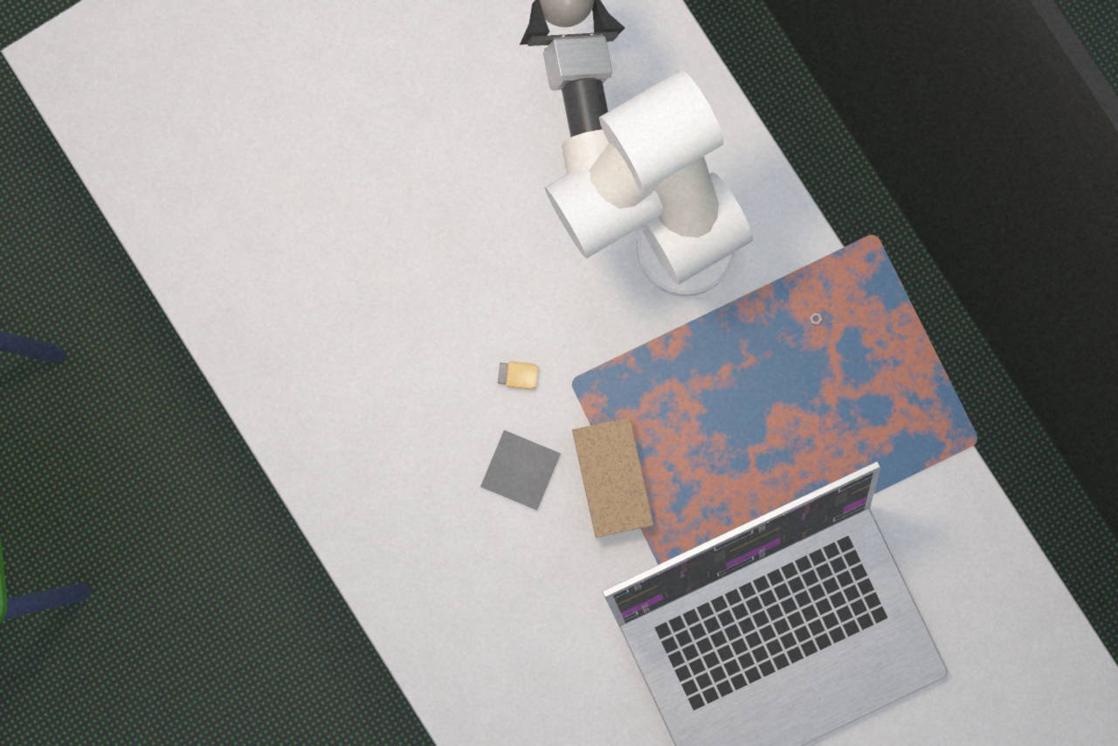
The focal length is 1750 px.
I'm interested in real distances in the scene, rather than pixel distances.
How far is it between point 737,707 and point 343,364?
2.099 feet

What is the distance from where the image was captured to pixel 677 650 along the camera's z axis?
2.14m

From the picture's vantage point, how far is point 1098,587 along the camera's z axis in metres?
2.79

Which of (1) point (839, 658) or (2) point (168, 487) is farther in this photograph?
(2) point (168, 487)

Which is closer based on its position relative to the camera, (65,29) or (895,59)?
(65,29)

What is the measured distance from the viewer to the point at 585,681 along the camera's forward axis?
2148mm

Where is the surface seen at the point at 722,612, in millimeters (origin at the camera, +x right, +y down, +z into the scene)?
(200, 292, 2140)

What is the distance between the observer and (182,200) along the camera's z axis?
2186mm

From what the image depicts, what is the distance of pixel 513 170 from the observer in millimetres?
2188

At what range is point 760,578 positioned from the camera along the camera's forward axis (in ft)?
7.03

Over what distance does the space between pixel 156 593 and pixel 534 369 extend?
0.94 meters

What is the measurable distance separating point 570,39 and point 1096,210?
649 millimetres

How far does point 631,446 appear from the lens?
2.13m

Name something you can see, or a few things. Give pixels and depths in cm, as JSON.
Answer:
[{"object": "box", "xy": [612, 477], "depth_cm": 213.1}, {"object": "plug", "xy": [518, 375], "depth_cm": 216.0}]

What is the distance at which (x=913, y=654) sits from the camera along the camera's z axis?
2138mm

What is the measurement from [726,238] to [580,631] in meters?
0.53

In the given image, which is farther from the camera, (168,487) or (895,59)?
(168,487)

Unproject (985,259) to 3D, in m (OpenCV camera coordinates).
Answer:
(0.623, -0.165, 2.562)
